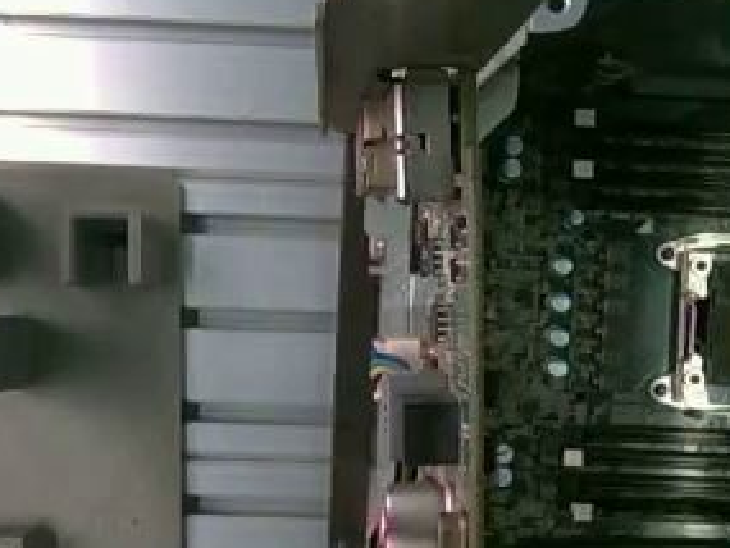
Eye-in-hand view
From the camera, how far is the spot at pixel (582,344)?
Approximately 41.2 cm.
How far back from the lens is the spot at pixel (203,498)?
Approximately 42.2 cm.
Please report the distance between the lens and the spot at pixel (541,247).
Approximately 41.4 cm.
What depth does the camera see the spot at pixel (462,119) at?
Approximately 13.0 cm.
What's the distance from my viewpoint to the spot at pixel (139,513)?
Approximately 41.5 cm.
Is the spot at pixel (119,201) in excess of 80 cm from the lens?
Nope.
